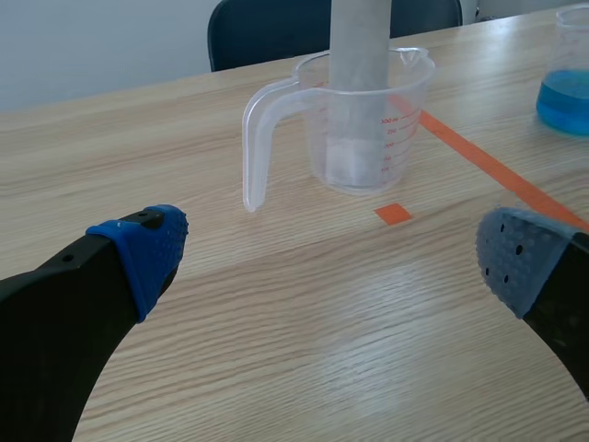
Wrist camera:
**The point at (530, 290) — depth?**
87 mm

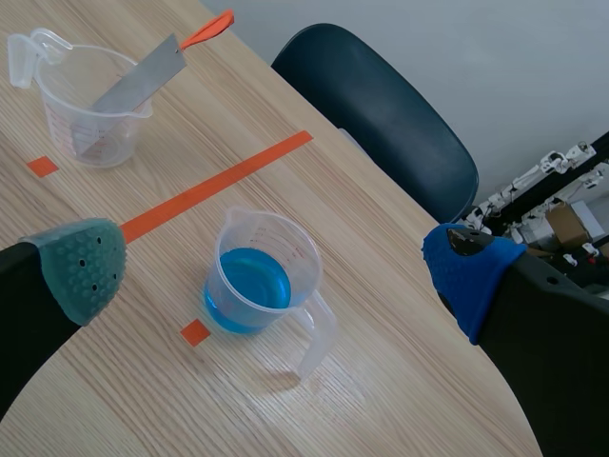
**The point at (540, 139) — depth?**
1508 mm

